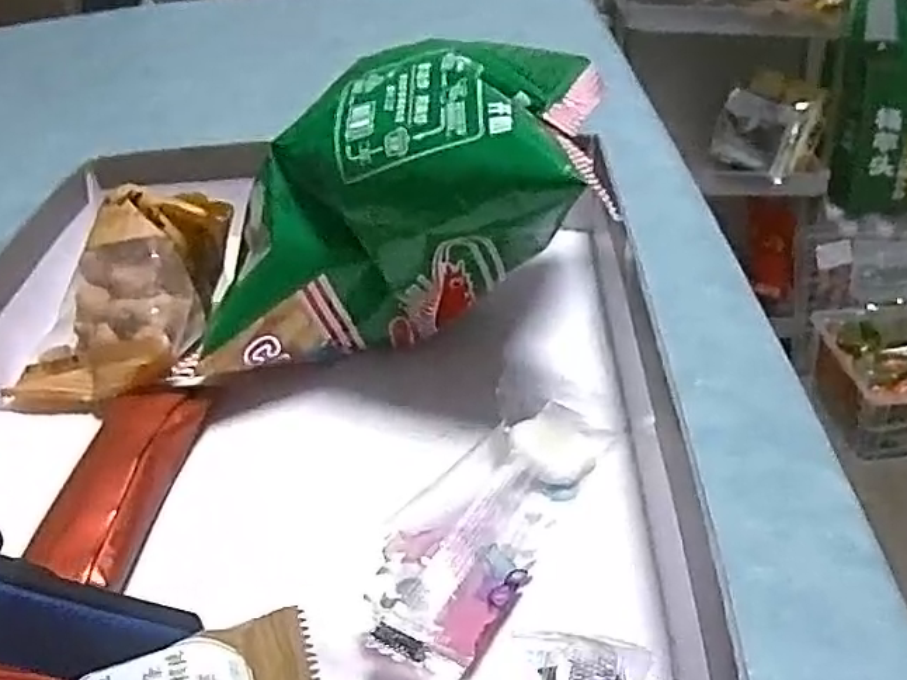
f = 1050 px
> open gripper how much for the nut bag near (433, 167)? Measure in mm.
69 mm
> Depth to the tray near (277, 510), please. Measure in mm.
246 mm
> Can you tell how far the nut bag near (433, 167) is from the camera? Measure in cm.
24.2 cm
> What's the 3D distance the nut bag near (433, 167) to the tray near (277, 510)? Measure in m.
0.090 m
